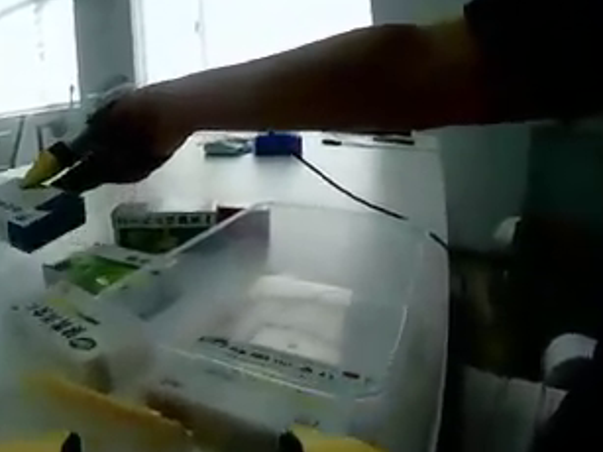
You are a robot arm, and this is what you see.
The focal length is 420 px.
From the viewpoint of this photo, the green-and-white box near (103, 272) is 34.0 cm away.
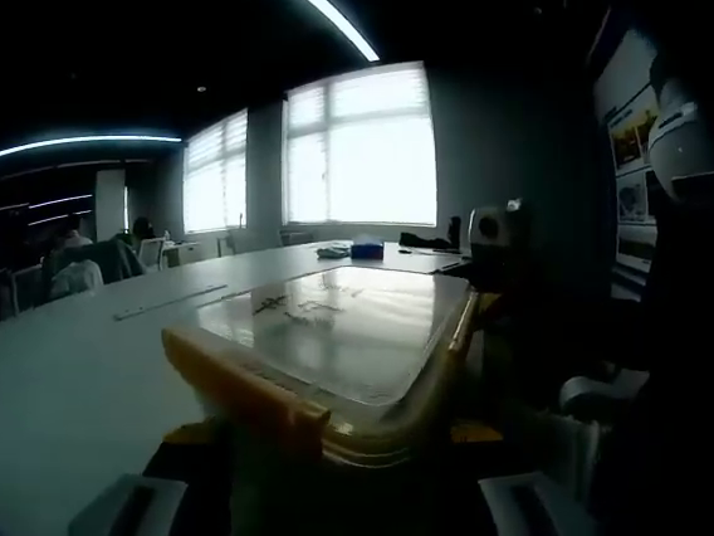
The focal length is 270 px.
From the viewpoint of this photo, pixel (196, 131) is 350.9 cm away.
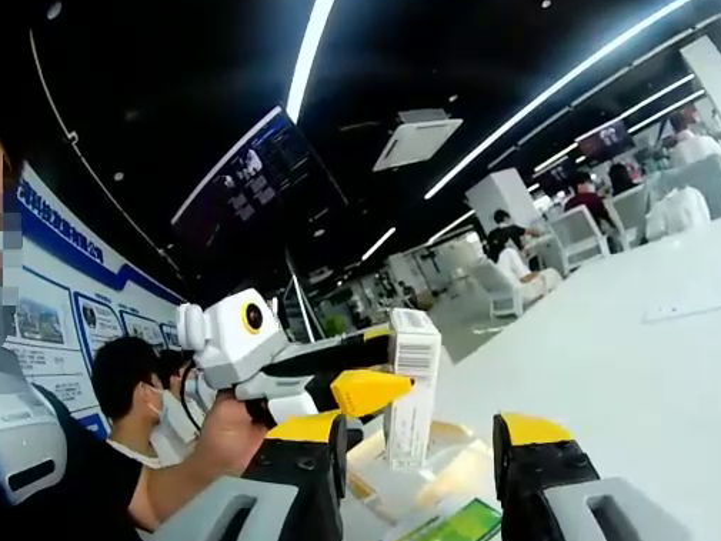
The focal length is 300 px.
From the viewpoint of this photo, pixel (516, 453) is 6.5 cm away.
